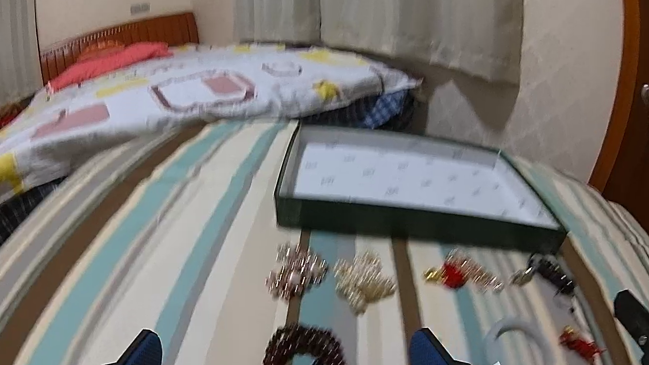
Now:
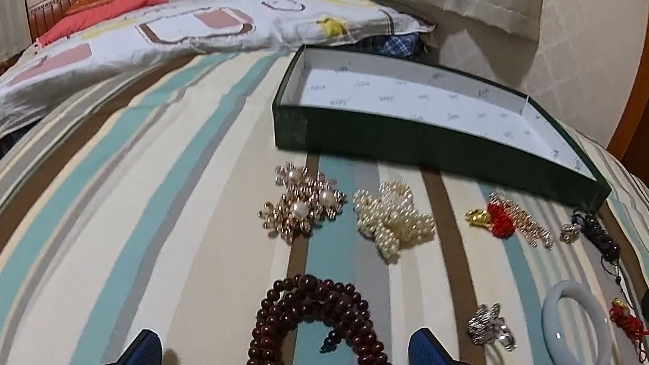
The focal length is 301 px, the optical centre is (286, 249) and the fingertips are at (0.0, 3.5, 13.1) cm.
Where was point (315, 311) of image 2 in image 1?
[305, 346]
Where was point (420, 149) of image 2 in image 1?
[392, 222]
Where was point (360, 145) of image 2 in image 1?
[343, 221]
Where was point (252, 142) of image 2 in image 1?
[258, 222]
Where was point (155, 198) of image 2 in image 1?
[185, 270]
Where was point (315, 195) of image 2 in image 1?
[305, 267]
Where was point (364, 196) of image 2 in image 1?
[342, 265]
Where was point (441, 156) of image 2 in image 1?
[409, 226]
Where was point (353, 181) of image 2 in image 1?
[335, 253]
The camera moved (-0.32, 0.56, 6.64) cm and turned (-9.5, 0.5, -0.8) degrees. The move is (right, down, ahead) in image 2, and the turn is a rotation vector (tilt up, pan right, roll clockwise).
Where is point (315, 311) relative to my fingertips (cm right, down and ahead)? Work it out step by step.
Same point in image 1: (305, 346)
Lens distortion: too large to triangulate
Depth ≈ 12.8 cm
Right of the camera = (x - centre x) · depth / focal length = (315 - 286) · 12.8 / 301 = 1.2 cm
Down from the camera = (y - centre y) · depth / focal length = (311 - 249) · 12.8 / 301 = 2.6 cm
From the fingertips = (right, down, depth) - fingertips = (1.2, 2.6, 12.8) - (0.0, 3.5, 13.1) = (1.2, -0.9, -0.3) cm
Is that point where the fingertips would close? yes
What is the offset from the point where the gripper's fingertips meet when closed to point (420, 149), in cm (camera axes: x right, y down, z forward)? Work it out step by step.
Same point in image 1: (392, 222)
Lens distortion: too large to triangulate
Depth ≈ 18.8 cm
Right of the camera ≈ 9.3 cm
Down from the camera ≈ -7.0 cm
From the fingertips = (right, down, depth) - fingertips = (9.3, -7.0, 18.8) - (0.0, 3.5, 13.1) = (9.3, -10.5, 5.7) cm
Is that point where the fingertips would close? no
